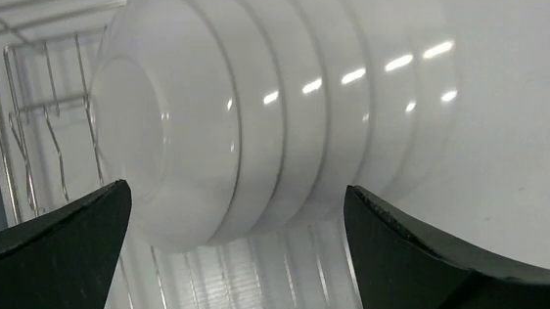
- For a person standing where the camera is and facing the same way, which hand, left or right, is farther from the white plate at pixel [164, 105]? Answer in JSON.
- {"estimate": "right"}
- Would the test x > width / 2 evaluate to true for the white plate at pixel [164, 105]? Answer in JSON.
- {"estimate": "no"}
